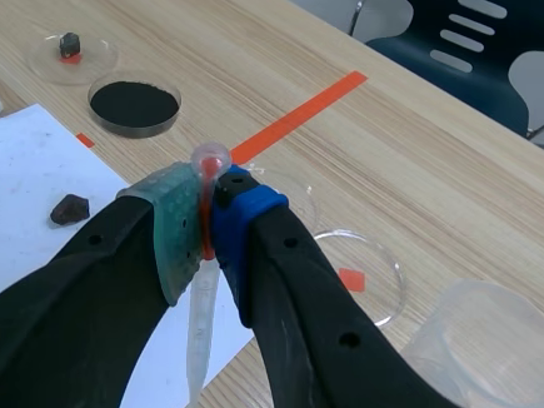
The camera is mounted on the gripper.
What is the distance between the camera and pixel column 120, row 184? 40.8 centimetres
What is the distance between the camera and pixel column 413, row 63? 119.4 centimetres
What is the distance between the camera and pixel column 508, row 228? 47.4 centimetres
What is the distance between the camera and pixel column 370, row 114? 54.2 centimetres
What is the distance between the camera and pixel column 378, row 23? 131.6 centimetres
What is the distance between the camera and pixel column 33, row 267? 34.4 centimetres
